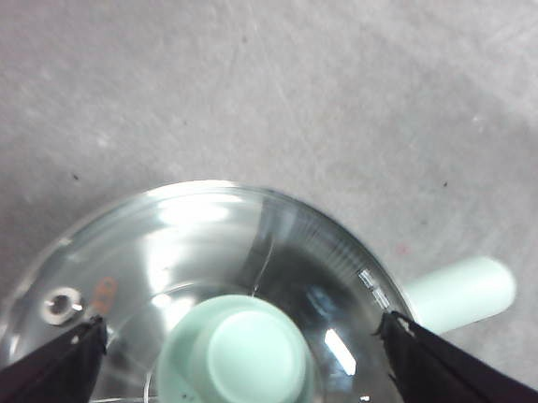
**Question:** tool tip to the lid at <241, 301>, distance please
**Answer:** 0.5 in.

